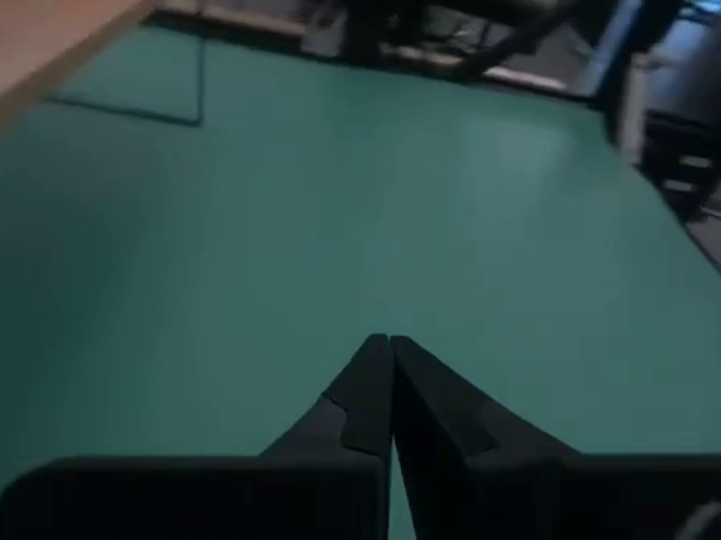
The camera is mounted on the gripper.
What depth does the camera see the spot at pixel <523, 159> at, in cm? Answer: 56.8 cm from the camera.
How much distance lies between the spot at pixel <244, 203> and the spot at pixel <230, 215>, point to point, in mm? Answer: My estimate is 21 mm.
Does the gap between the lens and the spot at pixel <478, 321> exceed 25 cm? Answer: Yes
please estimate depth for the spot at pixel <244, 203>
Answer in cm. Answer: The spot at pixel <244, 203> sits about 39.6 cm away.
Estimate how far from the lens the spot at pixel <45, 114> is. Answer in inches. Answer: Its depth is about 17.0 in.
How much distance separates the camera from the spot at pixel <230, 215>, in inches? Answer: Depth: 15.0 in.
